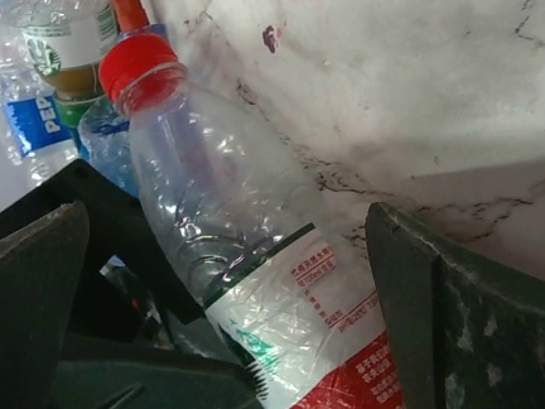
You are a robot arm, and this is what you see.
How far should you strafe to line up with the bottle @ x=242, y=227 in centimeters? Estimate: 0.5 cm right.
Quick one: depth of the bottle @ x=242, y=227 in centimeters? I'd estimate 15.5 cm.
